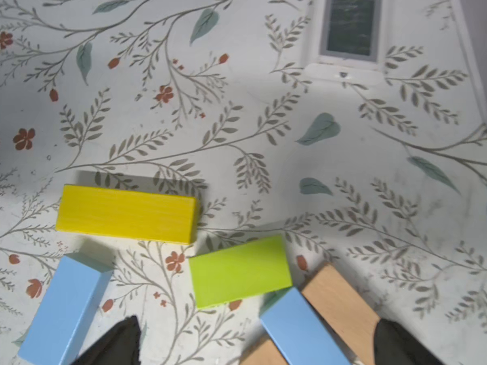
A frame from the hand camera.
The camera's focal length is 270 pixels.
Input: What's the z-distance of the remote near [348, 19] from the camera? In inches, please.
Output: ~7.5 inches
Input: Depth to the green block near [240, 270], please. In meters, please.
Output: ~0.169 meters
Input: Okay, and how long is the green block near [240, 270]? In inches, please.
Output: ~2.4 inches
